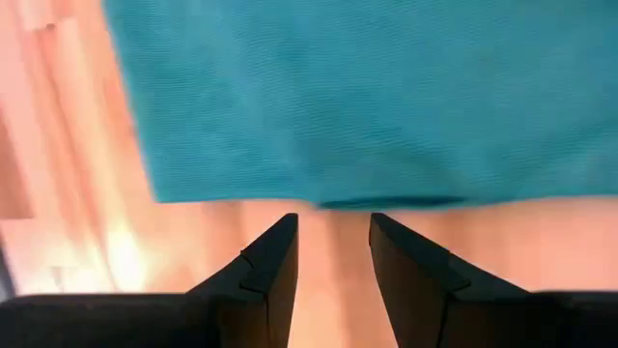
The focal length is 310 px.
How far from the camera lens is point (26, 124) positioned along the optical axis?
8.40 inches

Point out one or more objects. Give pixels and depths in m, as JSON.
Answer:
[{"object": "towel", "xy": [367, 97], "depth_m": 0.129}]

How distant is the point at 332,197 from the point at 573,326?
109 mm

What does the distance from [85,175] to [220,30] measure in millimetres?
137

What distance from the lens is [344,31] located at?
129 millimetres

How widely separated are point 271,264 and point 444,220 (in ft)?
0.304

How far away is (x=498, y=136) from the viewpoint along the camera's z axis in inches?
4.56

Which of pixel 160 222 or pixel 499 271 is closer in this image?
pixel 499 271

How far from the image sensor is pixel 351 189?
0.139 m

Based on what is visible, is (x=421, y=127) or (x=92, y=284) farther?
(x=92, y=284)

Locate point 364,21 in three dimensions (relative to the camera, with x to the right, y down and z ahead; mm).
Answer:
(23, -61, 125)

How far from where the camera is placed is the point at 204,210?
0.175 meters

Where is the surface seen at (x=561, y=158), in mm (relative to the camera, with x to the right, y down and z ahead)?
(91, -6, 110)

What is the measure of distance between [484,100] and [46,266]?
1.010 ft

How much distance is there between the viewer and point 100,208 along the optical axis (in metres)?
0.204

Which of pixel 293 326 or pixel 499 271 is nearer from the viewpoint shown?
pixel 499 271

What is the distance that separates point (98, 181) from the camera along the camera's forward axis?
0.655ft

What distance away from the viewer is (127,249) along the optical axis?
0.665 feet
